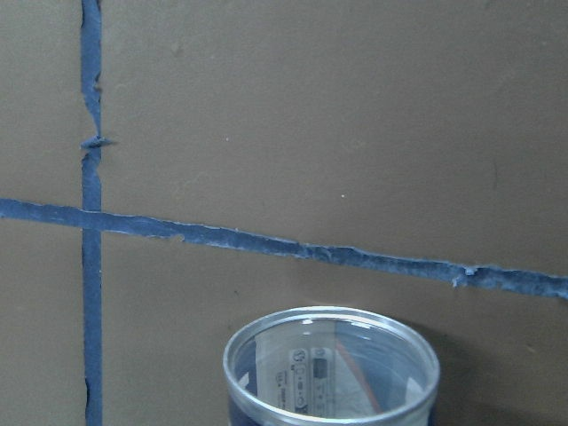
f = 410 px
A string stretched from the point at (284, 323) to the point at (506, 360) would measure 9.6 cm.
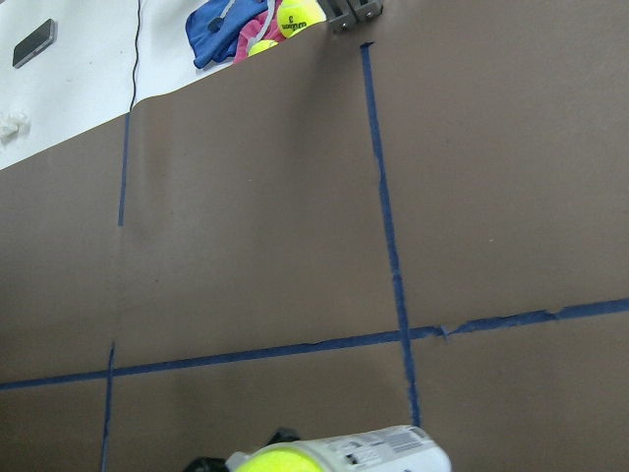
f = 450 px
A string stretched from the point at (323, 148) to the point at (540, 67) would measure 23.9 cm.
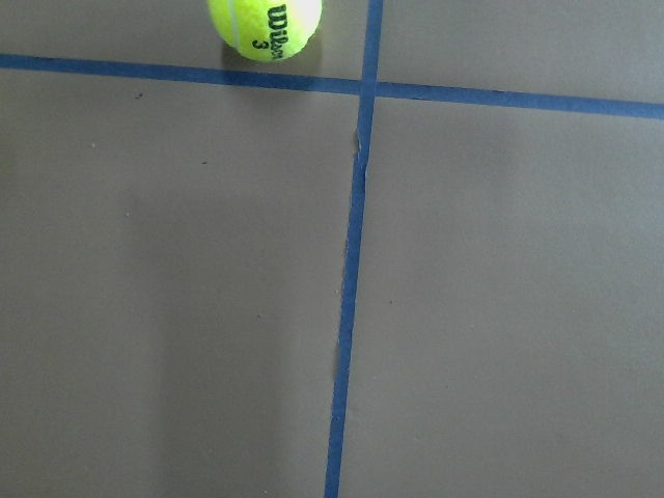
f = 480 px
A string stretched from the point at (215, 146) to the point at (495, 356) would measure 24.8 cm.
